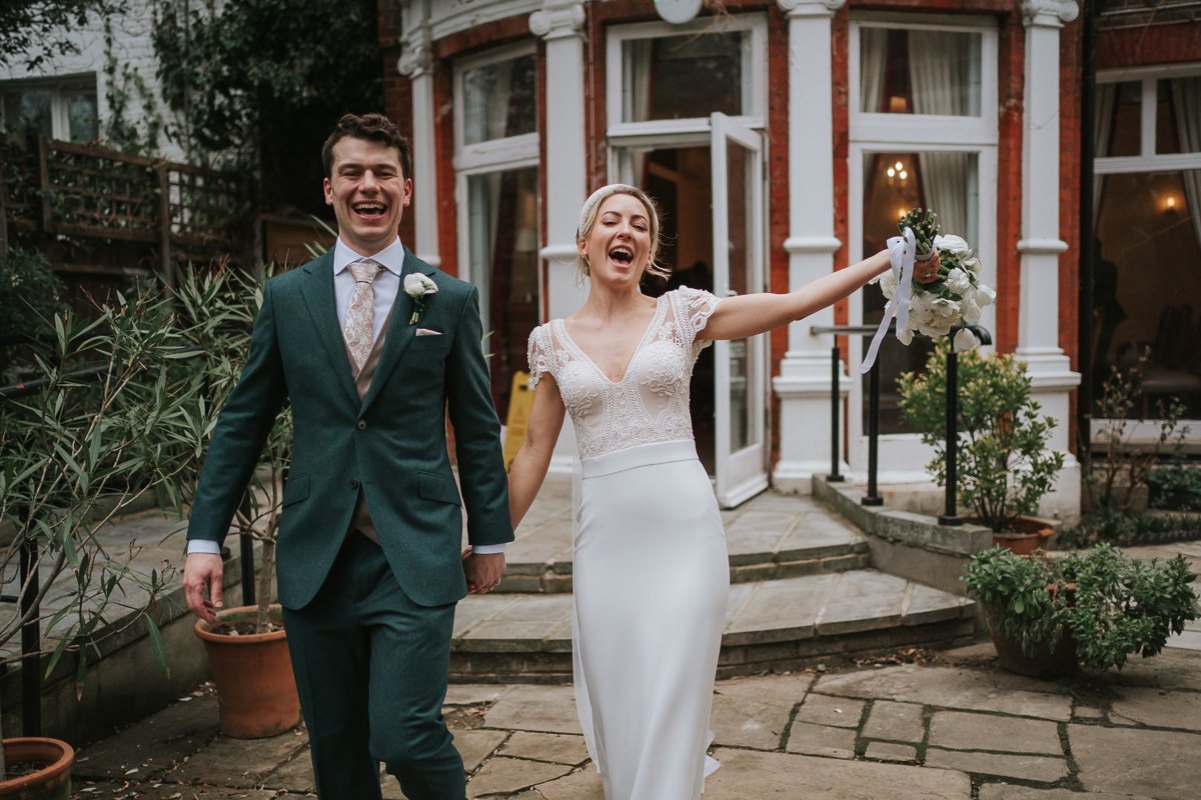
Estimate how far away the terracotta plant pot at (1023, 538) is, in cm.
585.5
